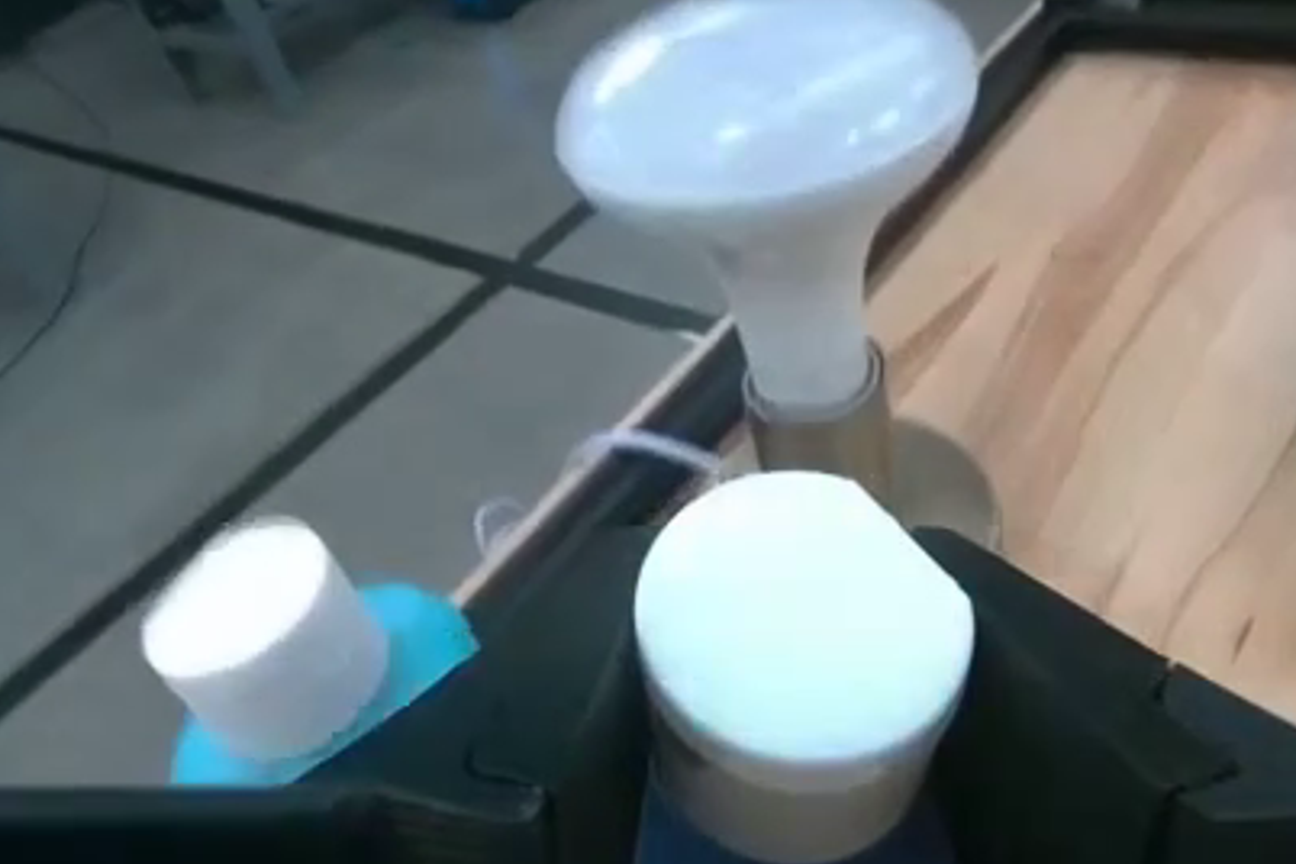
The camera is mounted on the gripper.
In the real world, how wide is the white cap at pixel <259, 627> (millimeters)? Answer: Roughly 26 millimeters.
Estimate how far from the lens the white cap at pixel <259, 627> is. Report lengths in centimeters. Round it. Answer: Roughly 14 centimeters.
